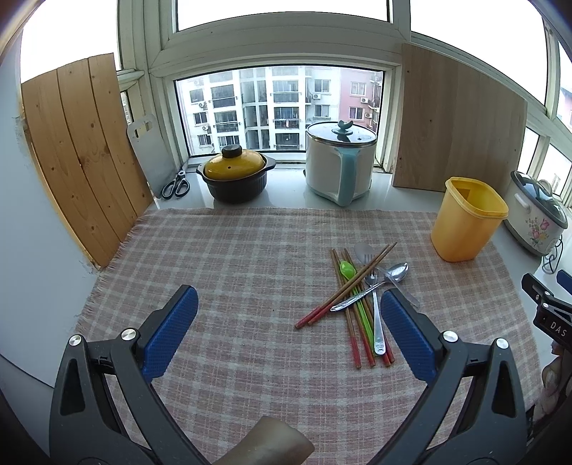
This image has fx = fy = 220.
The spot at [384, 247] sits 40.3cm from the camera.
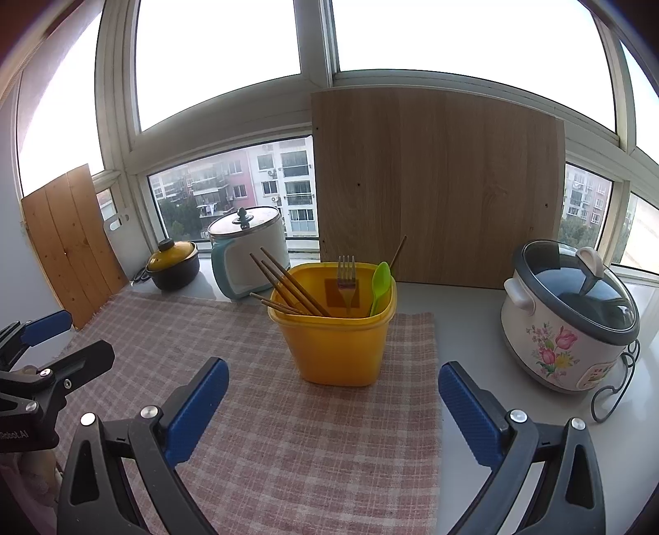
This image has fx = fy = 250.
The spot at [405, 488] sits 21.0cm from the camera.
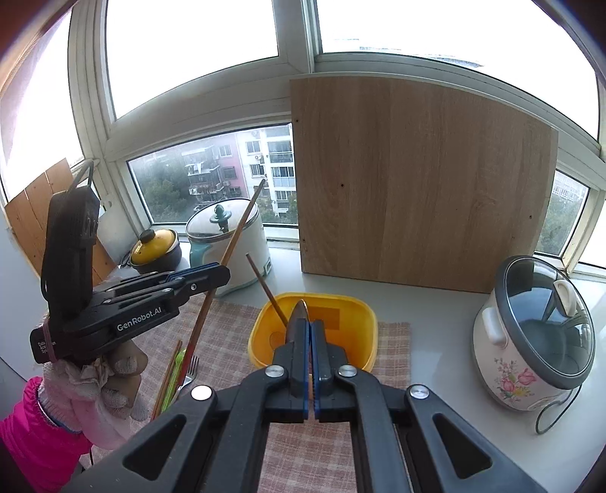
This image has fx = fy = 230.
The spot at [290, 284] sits 51.8cm from the camera.
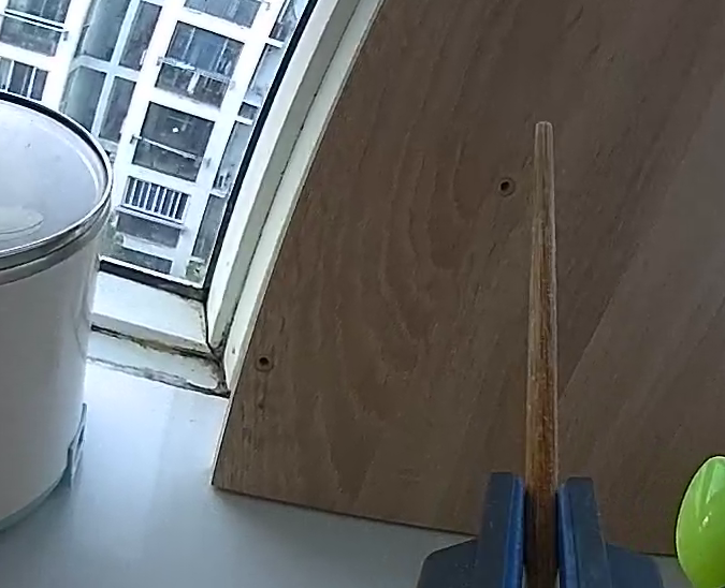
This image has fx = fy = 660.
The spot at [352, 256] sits 31.5cm from the camera.
